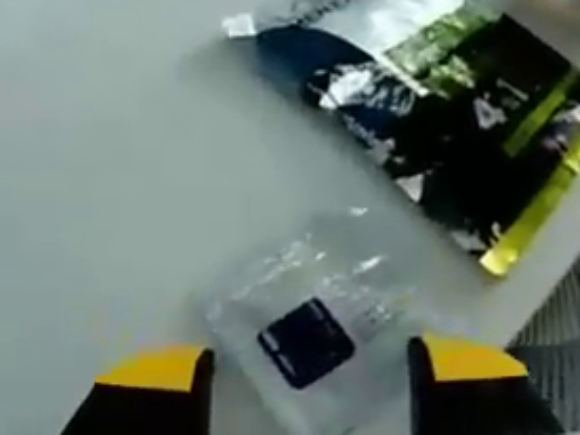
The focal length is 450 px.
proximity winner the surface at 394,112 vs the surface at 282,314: surface at 282,314
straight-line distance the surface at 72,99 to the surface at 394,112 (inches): 5
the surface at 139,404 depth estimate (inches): 3
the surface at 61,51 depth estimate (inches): 8
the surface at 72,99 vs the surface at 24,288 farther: surface at 72,99
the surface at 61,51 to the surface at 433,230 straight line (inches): 8
